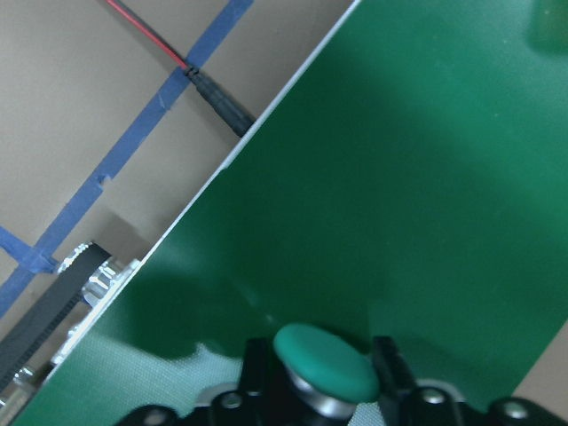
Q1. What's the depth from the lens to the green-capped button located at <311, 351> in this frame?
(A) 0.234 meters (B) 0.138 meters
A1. B

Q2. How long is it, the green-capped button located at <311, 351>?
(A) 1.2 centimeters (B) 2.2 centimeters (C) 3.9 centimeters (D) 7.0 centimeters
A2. C

